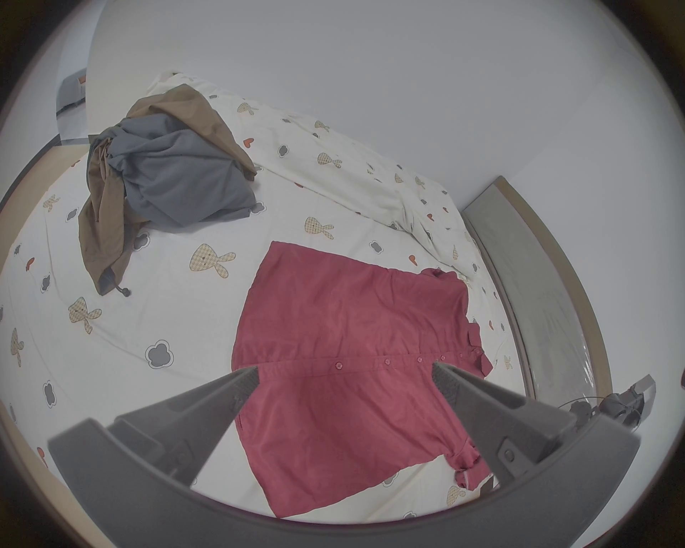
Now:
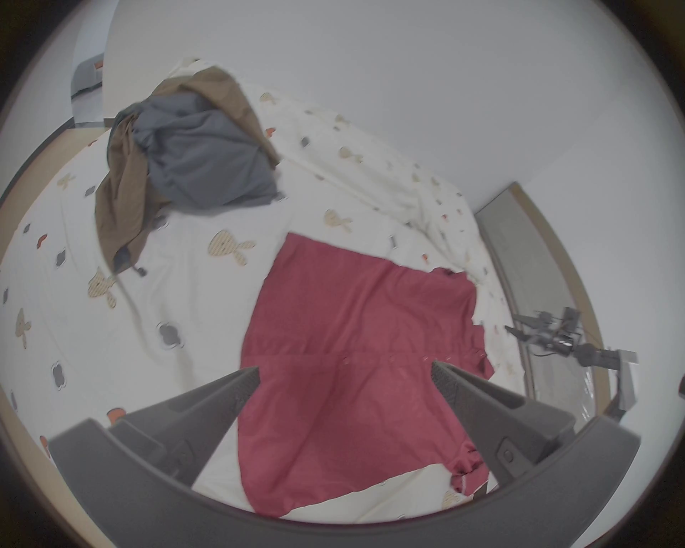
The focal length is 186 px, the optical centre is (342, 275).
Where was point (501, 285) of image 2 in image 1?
[492, 278]
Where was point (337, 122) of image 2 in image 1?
[316, 129]
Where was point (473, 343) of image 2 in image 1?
[469, 341]
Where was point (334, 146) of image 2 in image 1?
[313, 153]
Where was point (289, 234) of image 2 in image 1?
[273, 243]
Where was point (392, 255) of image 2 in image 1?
[379, 258]
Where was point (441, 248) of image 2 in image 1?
[427, 247]
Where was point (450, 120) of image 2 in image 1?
[428, 119]
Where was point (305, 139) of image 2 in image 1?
[283, 148]
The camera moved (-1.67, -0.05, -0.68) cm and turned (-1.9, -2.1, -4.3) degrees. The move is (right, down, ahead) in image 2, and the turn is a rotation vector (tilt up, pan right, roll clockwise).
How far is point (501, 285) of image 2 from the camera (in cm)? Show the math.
Same point in image 1: (492, 278)
Lens distortion: too large to triangulate
Depth ≈ 87.8 cm
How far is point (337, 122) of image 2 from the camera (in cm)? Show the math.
Same point in image 1: (316, 129)
Lens distortion: too large to triangulate
Depth ≈ 69.0 cm
